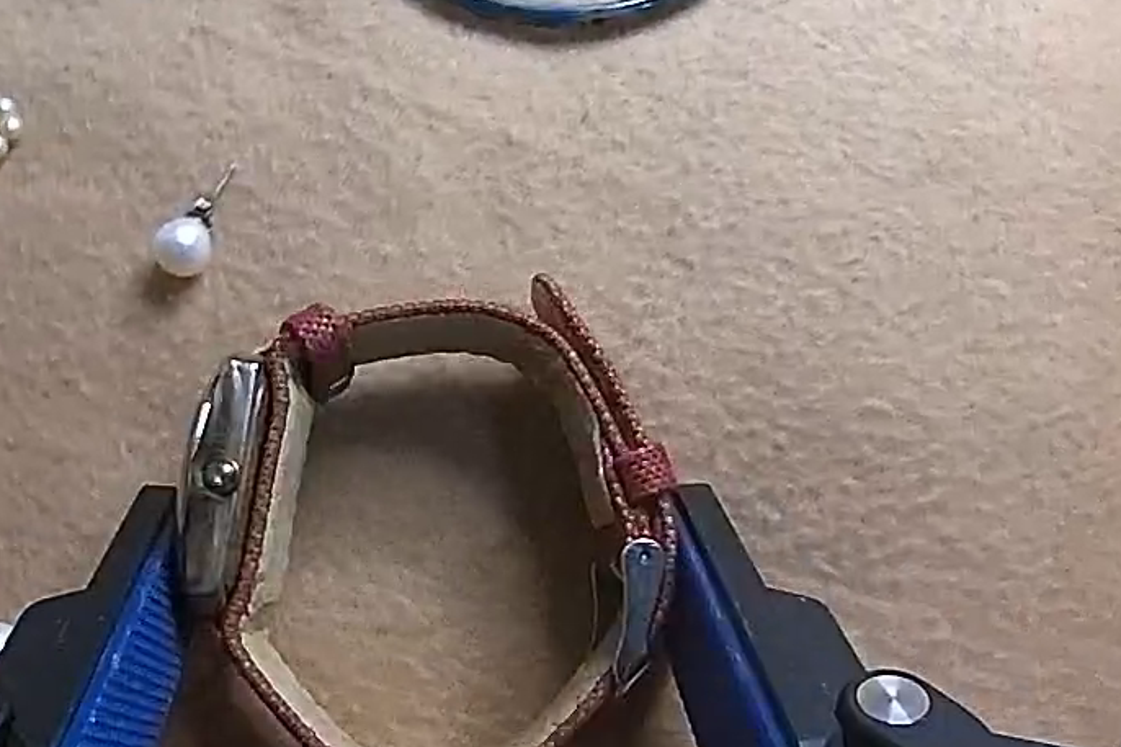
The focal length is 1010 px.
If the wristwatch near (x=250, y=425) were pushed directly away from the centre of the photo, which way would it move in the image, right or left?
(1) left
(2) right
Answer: 1
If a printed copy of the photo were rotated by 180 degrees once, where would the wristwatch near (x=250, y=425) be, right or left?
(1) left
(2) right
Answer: 2
